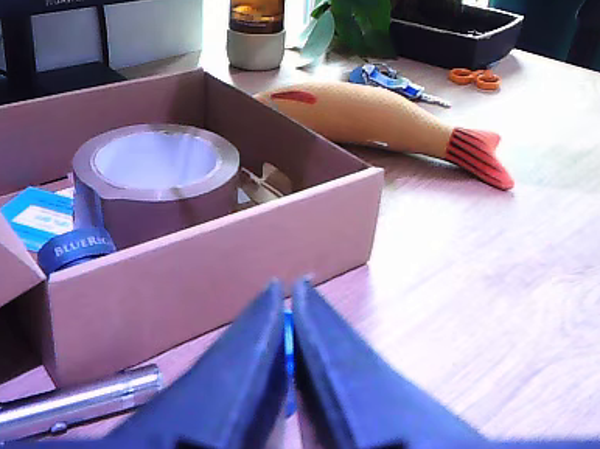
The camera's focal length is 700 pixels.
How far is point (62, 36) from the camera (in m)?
0.698
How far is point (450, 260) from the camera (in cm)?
45.1
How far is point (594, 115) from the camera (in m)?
0.680
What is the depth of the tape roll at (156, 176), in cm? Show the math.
Real size ~ 10.0 cm
Edges: (75, 188), (238, 183)
Size in pixels = sqrt((238 - 75)**2 + (188 - 183)**2) = 163 px
Distance = focal length * real size / size in pixels = 700 * 10.0 / 163 = 42.9 cm
